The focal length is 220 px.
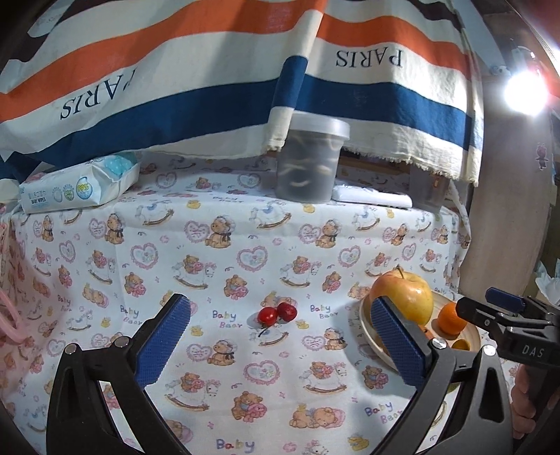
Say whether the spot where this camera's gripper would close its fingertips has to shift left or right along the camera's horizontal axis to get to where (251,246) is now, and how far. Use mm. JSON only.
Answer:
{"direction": "left", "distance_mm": 31}

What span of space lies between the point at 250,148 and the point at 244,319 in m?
0.228

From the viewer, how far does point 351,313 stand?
0.919 feet

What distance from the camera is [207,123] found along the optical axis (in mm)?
233

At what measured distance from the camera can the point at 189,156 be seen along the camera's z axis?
0.275 meters

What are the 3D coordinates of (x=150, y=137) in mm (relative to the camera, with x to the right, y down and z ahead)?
(-159, -119, 212)

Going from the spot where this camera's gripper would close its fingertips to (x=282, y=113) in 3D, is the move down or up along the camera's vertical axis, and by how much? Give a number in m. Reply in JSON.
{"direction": "up", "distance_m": 0.158}

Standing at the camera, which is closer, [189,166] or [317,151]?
[317,151]

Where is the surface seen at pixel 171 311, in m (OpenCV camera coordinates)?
(-0.050, 0.036, 0.086)

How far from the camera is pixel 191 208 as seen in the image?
0.219 m

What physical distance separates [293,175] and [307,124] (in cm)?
6.5

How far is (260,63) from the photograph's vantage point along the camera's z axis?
0.217 metres

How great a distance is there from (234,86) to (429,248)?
1.363 ft

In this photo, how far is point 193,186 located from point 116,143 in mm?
135

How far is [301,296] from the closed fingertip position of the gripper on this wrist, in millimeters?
163

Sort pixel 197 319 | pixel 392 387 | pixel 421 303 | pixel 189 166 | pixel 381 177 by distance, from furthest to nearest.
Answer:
pixel 381 177 > pixel 189 166 > pixel 197 319 > pixel 421 303 > pixel 392 387

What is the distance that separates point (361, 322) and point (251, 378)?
0.455 ft

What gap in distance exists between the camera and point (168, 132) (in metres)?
0.218

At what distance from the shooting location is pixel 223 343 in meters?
0.215

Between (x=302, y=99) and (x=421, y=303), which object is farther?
(x=302, y=99)

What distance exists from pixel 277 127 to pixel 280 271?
0.168 m

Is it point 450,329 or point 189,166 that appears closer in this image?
point 450,329

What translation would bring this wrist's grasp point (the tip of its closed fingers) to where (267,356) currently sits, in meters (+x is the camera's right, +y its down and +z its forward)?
(-0.011, 0.097, 0.074)

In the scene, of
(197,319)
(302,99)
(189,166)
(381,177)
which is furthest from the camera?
(381,177)

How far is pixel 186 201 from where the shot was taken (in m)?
0.223

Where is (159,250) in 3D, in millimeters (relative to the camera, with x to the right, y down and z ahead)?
(-138, 19, 221)

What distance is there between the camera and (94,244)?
19.4 centimetres
